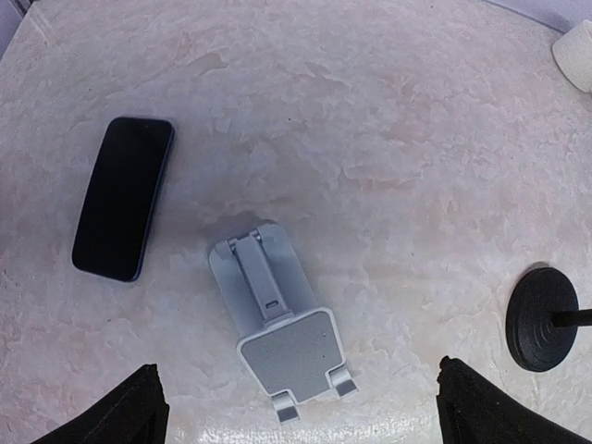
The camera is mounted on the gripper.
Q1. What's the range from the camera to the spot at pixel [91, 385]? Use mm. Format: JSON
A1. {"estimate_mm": 225}

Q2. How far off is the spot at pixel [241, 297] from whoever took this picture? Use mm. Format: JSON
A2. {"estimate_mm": 244}

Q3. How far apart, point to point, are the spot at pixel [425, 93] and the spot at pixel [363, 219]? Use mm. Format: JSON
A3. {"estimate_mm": 162}

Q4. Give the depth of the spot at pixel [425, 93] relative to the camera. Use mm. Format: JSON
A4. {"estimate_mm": 315}

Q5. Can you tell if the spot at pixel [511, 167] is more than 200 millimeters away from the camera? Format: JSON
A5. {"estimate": true}

